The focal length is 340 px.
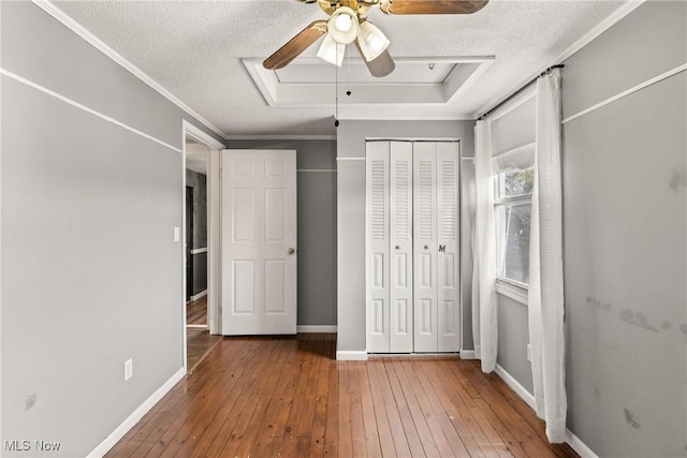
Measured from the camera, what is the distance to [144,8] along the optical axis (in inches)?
67.1

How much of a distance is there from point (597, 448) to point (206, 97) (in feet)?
11.8

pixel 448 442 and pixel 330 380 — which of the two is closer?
pixel 448 442

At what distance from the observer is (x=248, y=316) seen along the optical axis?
13.4 ft

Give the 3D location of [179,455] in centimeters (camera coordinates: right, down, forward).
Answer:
(-96, 132, 201)

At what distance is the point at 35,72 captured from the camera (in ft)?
5.28

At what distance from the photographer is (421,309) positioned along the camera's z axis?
348 cm

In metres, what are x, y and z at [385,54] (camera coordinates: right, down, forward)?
(0.20, -0.83, 1.64)

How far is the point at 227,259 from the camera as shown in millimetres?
4090

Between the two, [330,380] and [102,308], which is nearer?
[102,308]

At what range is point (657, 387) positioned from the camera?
5.10 feet

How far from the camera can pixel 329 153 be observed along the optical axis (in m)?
4.31

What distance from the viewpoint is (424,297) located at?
137 inches

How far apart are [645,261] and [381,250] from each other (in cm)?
214

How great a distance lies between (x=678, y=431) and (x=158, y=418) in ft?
9.53

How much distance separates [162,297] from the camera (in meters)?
2.73

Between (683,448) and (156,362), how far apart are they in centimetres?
308

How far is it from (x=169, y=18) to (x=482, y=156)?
262cm

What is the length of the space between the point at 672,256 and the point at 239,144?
408 cm

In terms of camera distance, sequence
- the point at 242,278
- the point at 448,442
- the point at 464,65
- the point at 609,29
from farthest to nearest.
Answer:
the point at 242,278
the point at 464,65
the point at 448,442
the point at 609,29

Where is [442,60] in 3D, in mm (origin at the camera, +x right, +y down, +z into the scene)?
(660, -1120, 2289)

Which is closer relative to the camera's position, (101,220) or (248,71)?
(101,220)

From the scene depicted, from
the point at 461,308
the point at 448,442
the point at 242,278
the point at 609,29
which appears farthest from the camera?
the point at 242,278
